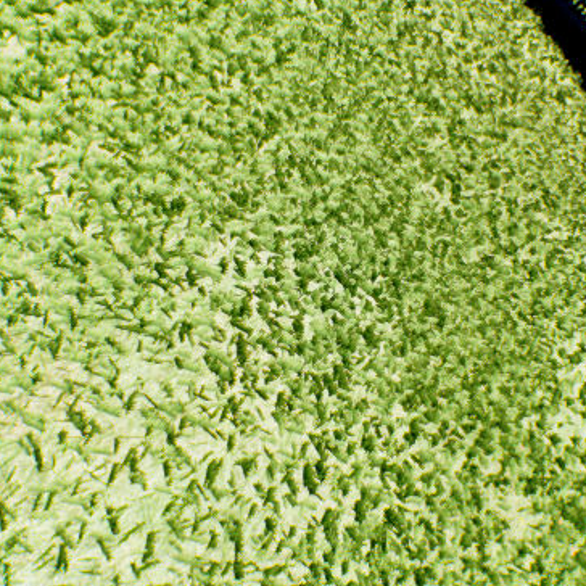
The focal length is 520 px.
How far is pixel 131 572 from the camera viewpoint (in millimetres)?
2260

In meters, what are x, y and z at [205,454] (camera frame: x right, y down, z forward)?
(-0.42, 0.80, 2.64)

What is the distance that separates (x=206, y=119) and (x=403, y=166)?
1.92 metres

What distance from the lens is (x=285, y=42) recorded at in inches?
183

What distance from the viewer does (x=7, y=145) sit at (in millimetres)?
2771

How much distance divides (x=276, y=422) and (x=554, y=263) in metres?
4.28

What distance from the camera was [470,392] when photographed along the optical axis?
3.86m

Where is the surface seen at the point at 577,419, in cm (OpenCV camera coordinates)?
(264, 117, 459)

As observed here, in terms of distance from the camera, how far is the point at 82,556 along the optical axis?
2.20 metres

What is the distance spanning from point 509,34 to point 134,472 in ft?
31.4

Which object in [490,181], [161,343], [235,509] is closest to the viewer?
[235,509]

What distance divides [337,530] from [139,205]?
2118mm

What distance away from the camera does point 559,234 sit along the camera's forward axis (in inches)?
245

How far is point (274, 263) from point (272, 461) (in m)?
1.27

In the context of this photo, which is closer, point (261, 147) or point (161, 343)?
point (161, 343)

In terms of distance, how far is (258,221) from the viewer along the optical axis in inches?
135

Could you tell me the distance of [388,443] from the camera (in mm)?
3221

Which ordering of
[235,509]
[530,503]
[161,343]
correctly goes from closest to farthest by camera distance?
[235,509] → [161,343] → [530,503]

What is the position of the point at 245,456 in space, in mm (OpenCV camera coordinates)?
(-229, 829, 2679)

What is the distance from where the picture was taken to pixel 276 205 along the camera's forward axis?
143 inches

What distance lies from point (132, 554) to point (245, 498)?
54 cm

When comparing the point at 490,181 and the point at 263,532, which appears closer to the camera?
the point at 263,532

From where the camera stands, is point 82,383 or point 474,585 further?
point 474,585
